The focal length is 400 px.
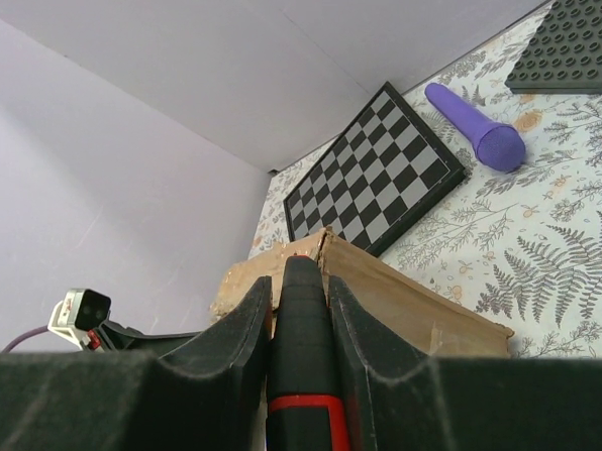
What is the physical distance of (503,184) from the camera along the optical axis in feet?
1.460

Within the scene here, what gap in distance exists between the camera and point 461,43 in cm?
62.4

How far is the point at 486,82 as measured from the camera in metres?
0.541

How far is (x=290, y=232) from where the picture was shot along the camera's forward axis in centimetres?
76.2

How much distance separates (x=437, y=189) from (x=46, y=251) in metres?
0.680

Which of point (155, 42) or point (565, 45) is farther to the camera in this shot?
point (155, 42)

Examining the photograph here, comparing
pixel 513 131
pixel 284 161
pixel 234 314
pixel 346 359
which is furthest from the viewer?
pixel 284 161

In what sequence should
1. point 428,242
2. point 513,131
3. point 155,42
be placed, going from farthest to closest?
point 155,42 > point 428,242 > point 513,131

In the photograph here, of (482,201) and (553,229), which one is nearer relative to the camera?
(553,229)

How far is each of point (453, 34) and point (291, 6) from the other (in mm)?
257

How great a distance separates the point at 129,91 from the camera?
35.32 inches

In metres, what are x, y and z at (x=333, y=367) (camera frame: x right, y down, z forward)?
(0.008, 0.036, 0.100)

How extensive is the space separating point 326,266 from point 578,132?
1.064ft

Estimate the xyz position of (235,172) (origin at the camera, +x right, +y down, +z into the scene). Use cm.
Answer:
(-16.6, -13.6, 102.1)

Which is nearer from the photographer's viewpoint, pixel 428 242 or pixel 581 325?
pixel 581 325

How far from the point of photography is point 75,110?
0.820m

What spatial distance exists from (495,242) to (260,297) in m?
0.371

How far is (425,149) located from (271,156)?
1.706 feet

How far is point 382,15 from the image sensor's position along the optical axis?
2.021 ft

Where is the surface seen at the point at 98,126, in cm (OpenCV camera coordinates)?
(-42.5, -20.8, 83.9)

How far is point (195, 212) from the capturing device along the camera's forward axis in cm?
92.1

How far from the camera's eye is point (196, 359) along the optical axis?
0.075 meters

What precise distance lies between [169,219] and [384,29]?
1.880 feet
